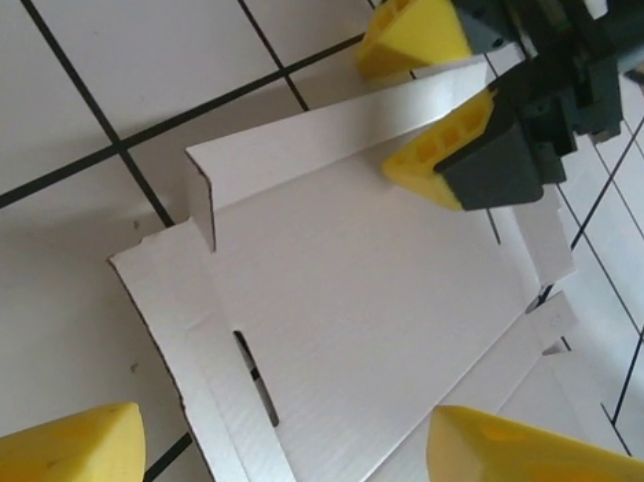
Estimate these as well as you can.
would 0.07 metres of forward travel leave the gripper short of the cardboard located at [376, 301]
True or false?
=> true
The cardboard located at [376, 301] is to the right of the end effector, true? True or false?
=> true
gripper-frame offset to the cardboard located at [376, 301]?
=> right 0.045 metres, down 0.073 metres, forward 0.150 metres
